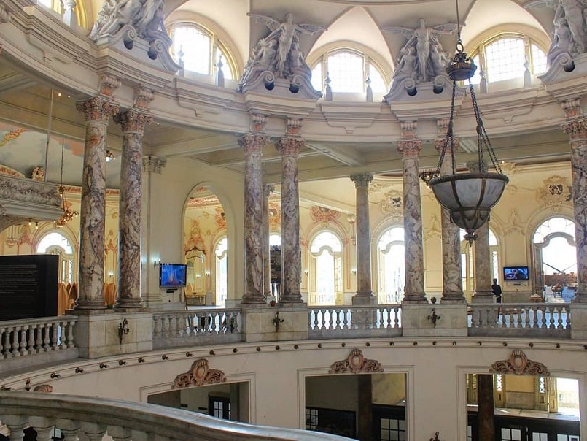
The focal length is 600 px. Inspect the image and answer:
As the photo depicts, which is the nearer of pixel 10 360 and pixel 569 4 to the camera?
pixel 10 360

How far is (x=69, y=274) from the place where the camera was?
3009 centimetres

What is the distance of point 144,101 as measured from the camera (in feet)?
44.6

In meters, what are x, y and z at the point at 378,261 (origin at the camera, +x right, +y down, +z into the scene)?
(4.50, 2.17, 31.33)

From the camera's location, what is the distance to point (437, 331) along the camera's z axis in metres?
15.5

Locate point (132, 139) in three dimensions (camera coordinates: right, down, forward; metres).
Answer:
(-3.64, -1.82, 13.48)

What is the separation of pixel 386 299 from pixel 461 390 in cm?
1618

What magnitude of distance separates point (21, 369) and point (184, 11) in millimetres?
9977

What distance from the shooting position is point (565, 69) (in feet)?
48.3

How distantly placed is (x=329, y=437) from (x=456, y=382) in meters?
12.5

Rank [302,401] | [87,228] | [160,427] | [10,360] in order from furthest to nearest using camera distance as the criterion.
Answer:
[302,401] → [87,228] → [10,360] → [160,427]

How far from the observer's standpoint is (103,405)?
465 centimetres

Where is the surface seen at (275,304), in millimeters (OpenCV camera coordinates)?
(-469, 2260, 15989)

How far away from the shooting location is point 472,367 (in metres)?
15.1

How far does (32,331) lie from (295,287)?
6.98 m

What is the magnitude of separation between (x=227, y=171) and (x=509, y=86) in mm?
10269

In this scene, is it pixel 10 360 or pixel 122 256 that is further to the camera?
pixel 122 256

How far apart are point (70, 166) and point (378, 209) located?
15467mm

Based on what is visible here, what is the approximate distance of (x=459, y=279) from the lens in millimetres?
15882

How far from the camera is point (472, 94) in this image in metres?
9.15

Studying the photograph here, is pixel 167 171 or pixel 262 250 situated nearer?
pixel 262 250

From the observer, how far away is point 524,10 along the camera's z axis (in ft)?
52.4

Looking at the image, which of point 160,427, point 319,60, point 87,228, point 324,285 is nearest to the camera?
point 160,427
